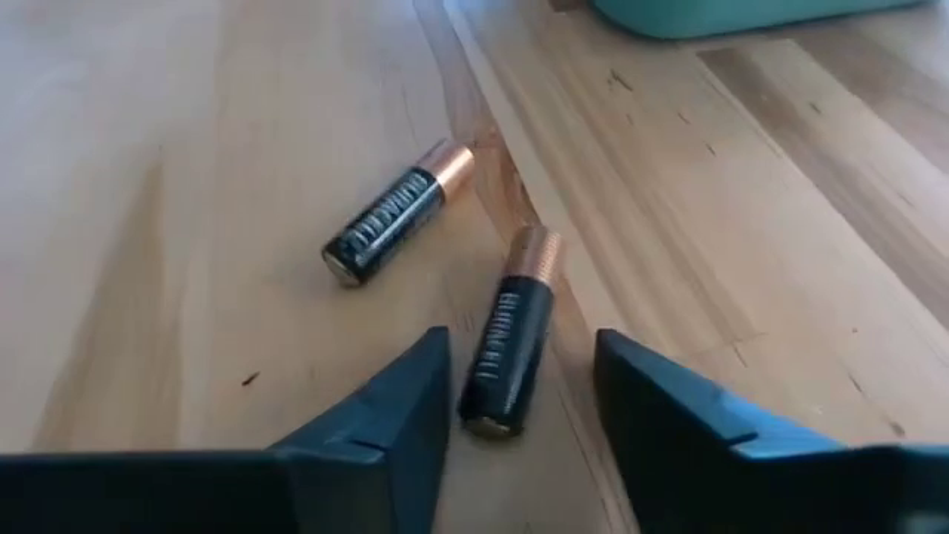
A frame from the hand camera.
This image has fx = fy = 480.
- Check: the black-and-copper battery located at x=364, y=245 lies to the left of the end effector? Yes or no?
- Yes
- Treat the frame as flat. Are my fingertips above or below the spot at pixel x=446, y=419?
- Above
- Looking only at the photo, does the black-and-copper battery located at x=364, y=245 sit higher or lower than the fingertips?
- Higher
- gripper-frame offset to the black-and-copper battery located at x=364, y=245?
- Left: 3.7 cm, then up: 2.2 cm, then forward: 0.7 cm
